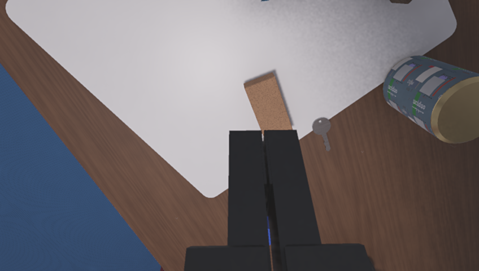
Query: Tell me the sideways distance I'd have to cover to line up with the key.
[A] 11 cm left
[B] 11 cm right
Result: [B] 11 cm right
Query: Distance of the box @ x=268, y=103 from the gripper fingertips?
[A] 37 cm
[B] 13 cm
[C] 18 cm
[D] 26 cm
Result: [D] 26 cm
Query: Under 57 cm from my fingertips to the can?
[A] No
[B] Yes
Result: [B] Yes
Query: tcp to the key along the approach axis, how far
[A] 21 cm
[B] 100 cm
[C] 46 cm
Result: [A] 21 cm
